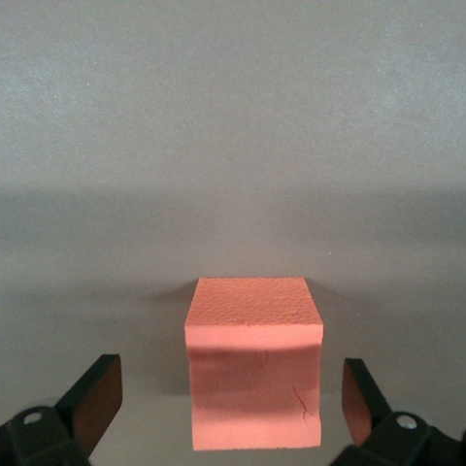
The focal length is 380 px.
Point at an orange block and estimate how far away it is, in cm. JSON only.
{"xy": [251, 329], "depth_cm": 14.9}
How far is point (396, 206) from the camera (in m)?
0.200
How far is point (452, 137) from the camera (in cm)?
19.3
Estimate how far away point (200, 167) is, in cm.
19.4
